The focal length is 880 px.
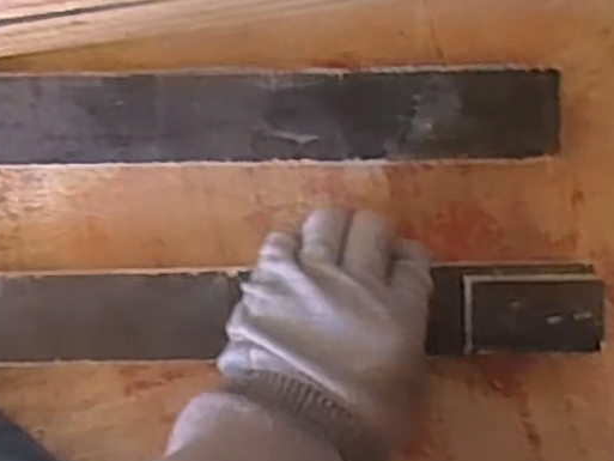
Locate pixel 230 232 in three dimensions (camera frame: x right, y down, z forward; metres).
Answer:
(-0.041, 0.001, 0.470)

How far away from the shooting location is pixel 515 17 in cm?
47.6

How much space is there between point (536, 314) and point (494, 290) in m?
0.024

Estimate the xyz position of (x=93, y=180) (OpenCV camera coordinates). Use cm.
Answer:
(-11.5, -2.7, 46.9)

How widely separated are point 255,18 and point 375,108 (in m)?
0.081

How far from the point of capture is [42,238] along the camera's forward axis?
0.470 m

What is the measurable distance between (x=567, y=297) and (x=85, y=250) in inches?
9.89

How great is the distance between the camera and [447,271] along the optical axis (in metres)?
0.469

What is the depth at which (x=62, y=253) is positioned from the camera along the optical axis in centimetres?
46.9

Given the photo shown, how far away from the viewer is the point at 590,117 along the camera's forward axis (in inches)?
18.94

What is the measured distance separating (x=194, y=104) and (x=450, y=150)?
13.4cm

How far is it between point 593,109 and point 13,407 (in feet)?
1.150

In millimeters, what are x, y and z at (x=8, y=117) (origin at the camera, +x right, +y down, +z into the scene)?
(-157, -59, 452)

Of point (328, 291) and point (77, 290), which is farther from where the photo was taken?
point (77, 290)

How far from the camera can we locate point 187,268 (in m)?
0.459

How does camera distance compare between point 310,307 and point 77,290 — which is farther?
point 77,290

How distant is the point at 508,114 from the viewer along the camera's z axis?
45.8cm

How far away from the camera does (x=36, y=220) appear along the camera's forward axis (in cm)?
47.1

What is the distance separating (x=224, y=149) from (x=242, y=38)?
64 millimetres

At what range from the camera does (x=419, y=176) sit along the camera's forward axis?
48.3 cm

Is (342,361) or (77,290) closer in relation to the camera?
(342,361)
